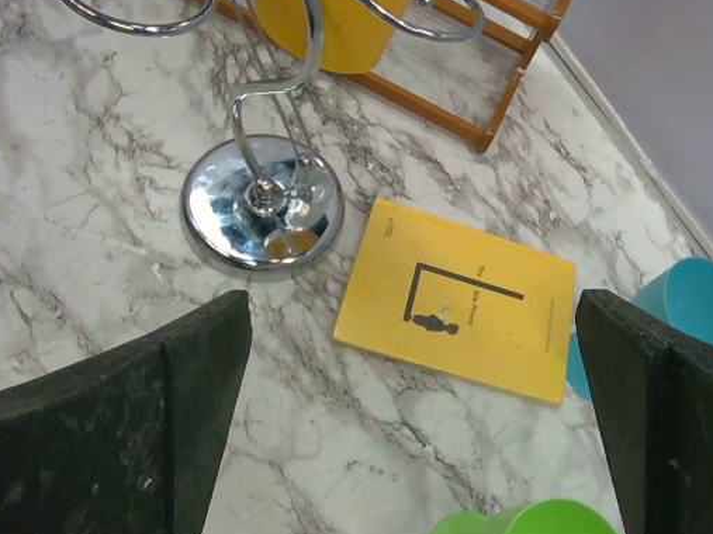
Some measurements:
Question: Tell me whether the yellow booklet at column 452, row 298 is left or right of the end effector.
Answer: right

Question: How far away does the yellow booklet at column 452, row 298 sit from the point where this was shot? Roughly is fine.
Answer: 515 mm

